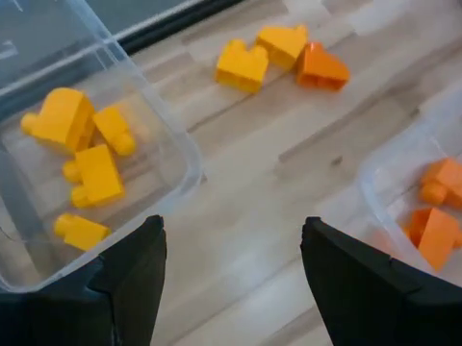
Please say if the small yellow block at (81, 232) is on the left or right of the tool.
Left

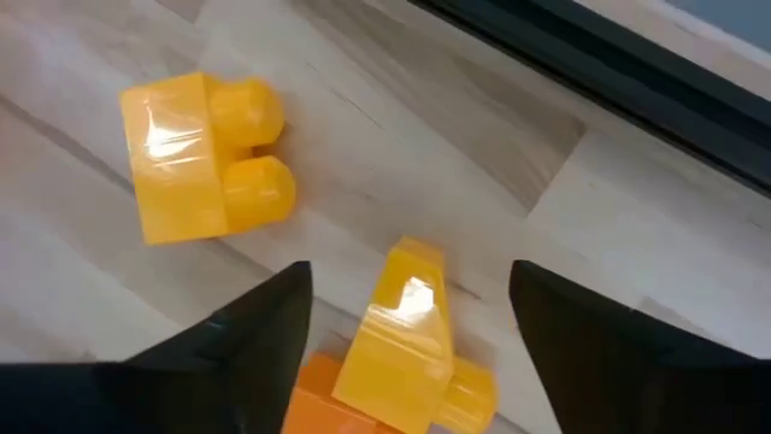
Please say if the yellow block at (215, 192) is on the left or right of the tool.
Left

